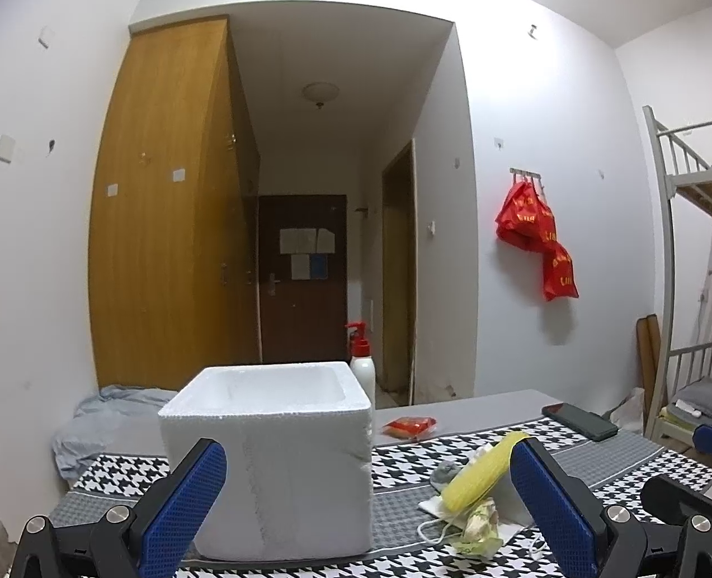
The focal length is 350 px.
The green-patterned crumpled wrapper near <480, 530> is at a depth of 9.4 inches.
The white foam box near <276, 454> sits 9.6 inches from the camera.
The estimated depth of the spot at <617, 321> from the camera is 67.5 inches.
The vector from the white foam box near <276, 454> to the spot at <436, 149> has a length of 80.3 inches.
